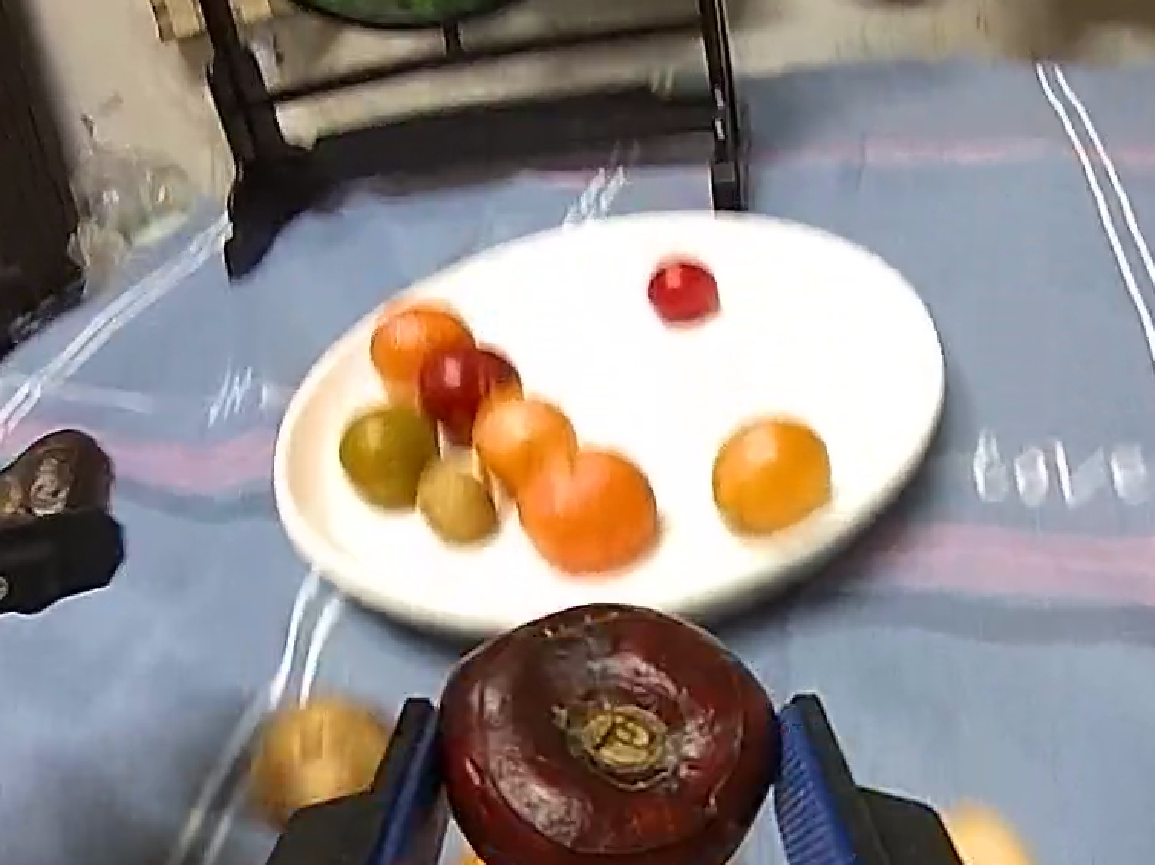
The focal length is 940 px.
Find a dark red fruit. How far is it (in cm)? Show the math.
Position in the image: (610, 746)
Opposite edges: (452, 804), (773, 712)
Apparent span = sqrt((773 - 452)^2 + (804 - 712)^2) = 334 px
Physical span: about 4.1 cm
Depth = focal length * physical span / apparent span = 940 * 4.1 / 334 = 11.5 cm
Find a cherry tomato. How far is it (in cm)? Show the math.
Position in the image: (771, 470)
Opposite edges: (713, 476), (831, 476)
Apparent span = 831 - 713 = 118 px
Physical span: about 3.7 cm
Depth = focal length * physical span / apparent span = 940 * 3.7 / 118 = 29.5 cm
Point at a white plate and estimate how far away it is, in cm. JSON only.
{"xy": [823, 339], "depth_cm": 38.0}
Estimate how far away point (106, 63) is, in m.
1.370
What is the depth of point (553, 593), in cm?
30.3
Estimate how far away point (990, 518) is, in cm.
29.4
